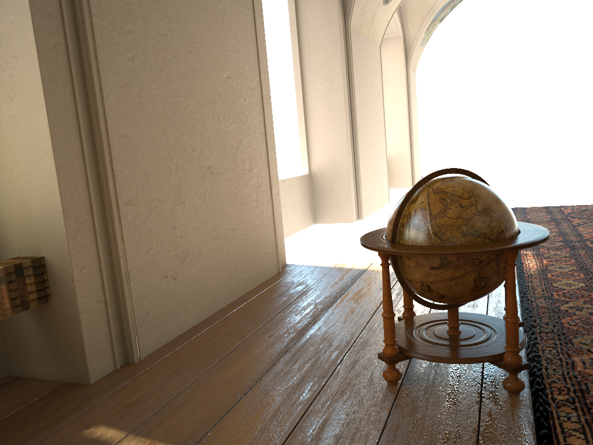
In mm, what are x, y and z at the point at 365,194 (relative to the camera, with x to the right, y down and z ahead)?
(1606, -877, 11915)

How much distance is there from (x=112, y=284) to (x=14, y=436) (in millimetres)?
1321

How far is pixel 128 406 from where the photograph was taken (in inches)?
141

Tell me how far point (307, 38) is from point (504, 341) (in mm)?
8879

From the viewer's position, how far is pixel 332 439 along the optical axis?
9.74 feet

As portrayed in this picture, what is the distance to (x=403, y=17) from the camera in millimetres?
17333

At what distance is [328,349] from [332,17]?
8330 mm

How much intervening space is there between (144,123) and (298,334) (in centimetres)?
234

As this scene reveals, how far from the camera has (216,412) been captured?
3389 millimetres

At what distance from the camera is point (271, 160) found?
23.9 ft

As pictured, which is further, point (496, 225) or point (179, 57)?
point (179, 57)

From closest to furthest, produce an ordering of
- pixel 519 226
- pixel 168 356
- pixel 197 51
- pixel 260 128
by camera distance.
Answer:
pixel 519 226 → pixel 168 356 → pixel 197 51 → pixel 260 128

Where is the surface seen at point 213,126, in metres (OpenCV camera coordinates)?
(-0.92, -1.18, 5.66)

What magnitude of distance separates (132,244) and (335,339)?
1935 mm

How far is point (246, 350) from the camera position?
4.43 metres

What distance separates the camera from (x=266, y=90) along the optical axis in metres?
7.19

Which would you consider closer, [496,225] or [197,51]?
[496,225]

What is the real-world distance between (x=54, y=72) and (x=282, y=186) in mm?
6340

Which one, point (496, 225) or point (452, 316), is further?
point (452, 316)

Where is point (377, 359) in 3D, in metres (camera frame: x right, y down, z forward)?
(0.64, 0.99, 4.01)

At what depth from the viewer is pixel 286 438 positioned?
3019 mm

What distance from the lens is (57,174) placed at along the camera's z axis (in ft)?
12.4

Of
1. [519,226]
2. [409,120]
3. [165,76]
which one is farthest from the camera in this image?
[409,120]
